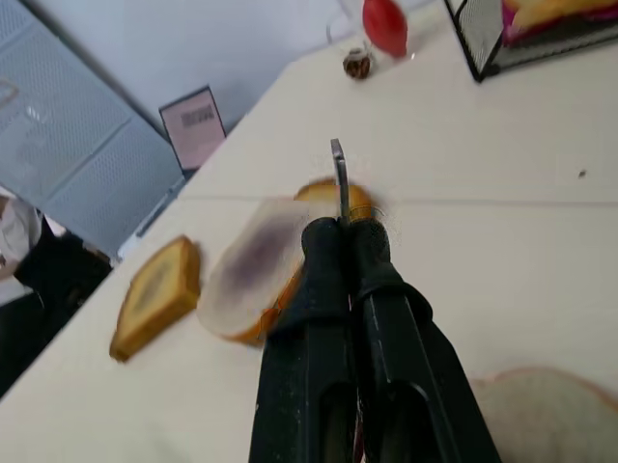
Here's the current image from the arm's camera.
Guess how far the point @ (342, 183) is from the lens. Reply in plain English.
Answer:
Looks like 3.8 inches.
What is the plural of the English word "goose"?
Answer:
Geese
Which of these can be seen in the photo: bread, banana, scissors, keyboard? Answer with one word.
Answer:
Bread
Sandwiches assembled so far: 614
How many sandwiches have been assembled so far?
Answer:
So far, 614 sandwiches have been assembled.
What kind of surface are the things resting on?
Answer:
They are resting on a pale, off-white tabletop.
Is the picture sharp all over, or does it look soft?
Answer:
The picture looks soft and somewhat blurry.
